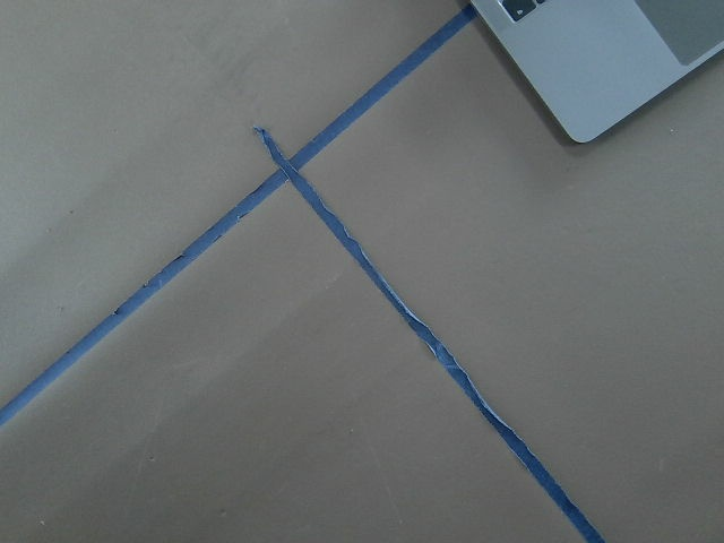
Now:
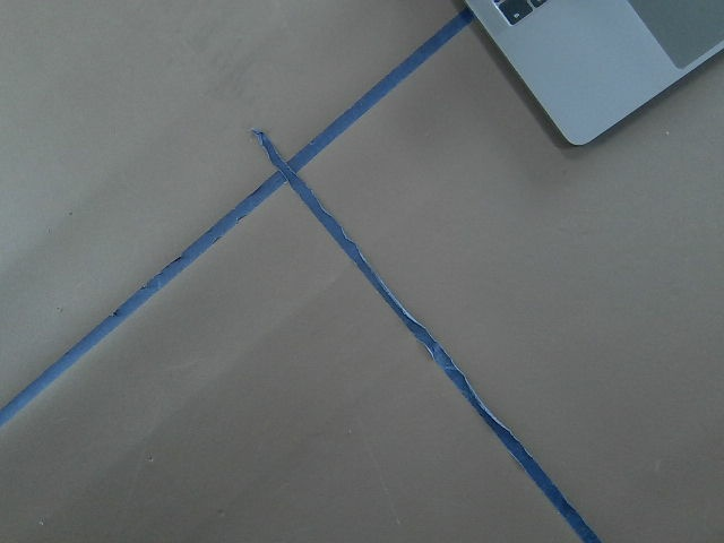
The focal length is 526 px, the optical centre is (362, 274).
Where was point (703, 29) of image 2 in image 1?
[707, 27]
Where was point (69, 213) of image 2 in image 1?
[70, 211]
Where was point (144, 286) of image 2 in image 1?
[145, 285]
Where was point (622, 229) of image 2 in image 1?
[626, 227]
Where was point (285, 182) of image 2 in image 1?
[287, 180]
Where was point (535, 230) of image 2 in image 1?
[538, 228]
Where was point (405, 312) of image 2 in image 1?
[407, 311]
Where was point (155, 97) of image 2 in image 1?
[156, 95]
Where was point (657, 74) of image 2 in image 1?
[661, 71]
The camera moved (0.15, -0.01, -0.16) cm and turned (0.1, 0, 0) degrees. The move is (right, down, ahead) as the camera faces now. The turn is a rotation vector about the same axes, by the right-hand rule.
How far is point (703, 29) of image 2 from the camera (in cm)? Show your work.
Same point in image 1: (707, 27)
Lens distortion: small
Corrected for the turn = (707, 27) rotated by (-0.1, 0, 0) degrees = (707, 28)
Shift in x = 707 − 703 = 4 px, too small to triangulate
Depth by eye ≈ 34.7 cm
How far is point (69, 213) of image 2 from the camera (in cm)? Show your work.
Same point in image 1: (70, 211)
Lens distortion: small
Corrected for the turn = (70, 211) rotated by (-0.1, 0, 0) degrees = (70, 212)
Shift in x = 70 − 69 = 1 px, too small to triangulate
Depth by eye ≈ 38.9 cm
